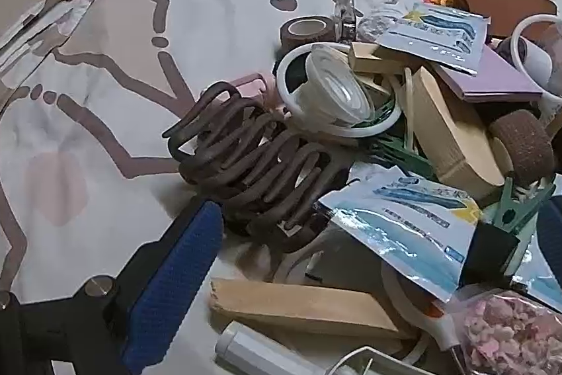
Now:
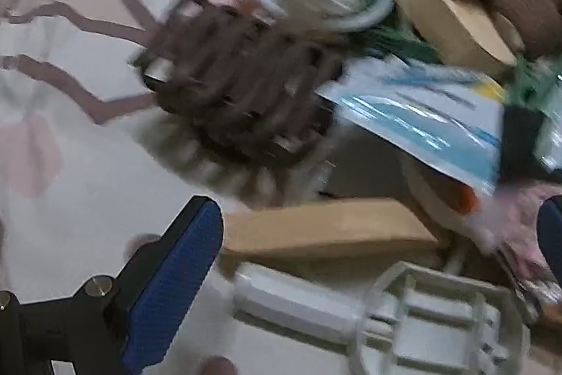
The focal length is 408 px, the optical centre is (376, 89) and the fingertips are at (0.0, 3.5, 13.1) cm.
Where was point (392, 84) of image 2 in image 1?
[382, 198]
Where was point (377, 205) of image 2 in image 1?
[349, 295]
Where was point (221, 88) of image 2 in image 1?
[238, 173]
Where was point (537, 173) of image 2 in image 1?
[502, 286]
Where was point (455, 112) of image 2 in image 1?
[431, 230]
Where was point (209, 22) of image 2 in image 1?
[236, 111]
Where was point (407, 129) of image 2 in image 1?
[386, 240]
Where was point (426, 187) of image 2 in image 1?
[399, 289]
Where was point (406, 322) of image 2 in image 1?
out of view
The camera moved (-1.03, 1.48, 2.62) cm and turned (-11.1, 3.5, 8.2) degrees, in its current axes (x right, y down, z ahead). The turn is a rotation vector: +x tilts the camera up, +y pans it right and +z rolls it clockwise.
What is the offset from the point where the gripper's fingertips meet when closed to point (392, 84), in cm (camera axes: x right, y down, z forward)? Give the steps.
Same point in image 1: (382, 198)
Lens distortion: small
With the camera's turn undone = (382, 198) rotated by (11.1, -3.5, -8.2) degrees = (367, 117)
Disparity in y = 117 - 84 = 33 px
Pixels from centre = 117 - 89 = 28 px
Depth = (focal length * move down - pixels from centre * move ahead) / disparity = (408 * 1.48 - 28 * 2.62) / 33 = (603.84 - 73.36) / 33 = 530.48 / 33 = 16.1 cm
Right of the camera = (x - centre x) * depth / focal length = (392 - 376) * 16.1 / 408 = 0.6 cm
Down from the camera = (y - centre y) * depth / focal length = (84 - 89) * 16.1 / 408 = -0.2 cm
Offset = (right, down, depth) - fingertips = (0.6, -0.2, 16.1) - (0.0, 3.5, 13.1) = (0.6, -3.7, 3.0) cm
Is that point where the fingertips would close? no
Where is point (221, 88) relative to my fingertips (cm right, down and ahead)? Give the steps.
Same point in image 1: (238, 173)
Lens distortion: too large to triangulate
Depth by eye ≈ 15.0 cm
Right of the camera ≈ -6.0 cm
Down from the camera ≈ 0.0 cm
Offset = (right, down, depth) - fingertips = (-6.0, 0.0, 15.0) - (0.0, 3.5, 13.1) = (-6.0, -3.5, 1.9) cm
Is that point where the fingertips would close? no
